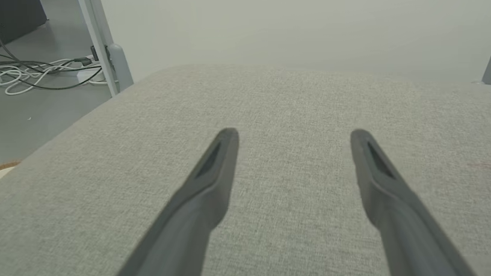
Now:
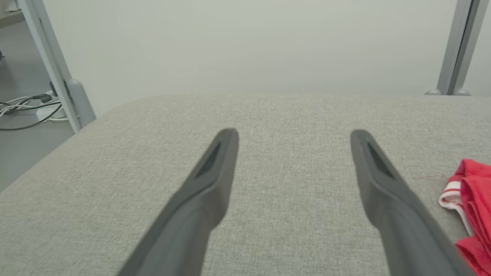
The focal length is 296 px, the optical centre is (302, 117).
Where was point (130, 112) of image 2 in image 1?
[173, 75]
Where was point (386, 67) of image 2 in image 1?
[428, 53]
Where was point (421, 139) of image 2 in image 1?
[474, 126]
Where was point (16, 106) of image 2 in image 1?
[59, 67]
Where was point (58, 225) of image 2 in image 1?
[106, 174]
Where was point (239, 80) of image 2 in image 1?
[275, 56]
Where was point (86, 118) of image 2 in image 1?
[124, 83]
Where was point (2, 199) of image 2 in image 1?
[52, 147]
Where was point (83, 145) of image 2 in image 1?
[129, 103]
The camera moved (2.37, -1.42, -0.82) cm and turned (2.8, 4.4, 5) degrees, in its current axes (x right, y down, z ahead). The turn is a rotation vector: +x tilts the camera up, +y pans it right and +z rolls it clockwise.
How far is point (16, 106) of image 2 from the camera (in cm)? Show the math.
Same point in image 1: (59, 67)
Lens distortion: too large to triangulate
Depth by eye ~ 119.5 cm
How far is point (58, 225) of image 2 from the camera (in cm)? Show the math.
Same point in image 1: (106, 174)
Lens distortion: too large to triangulate
Depth by eye ~ 23.6 cm
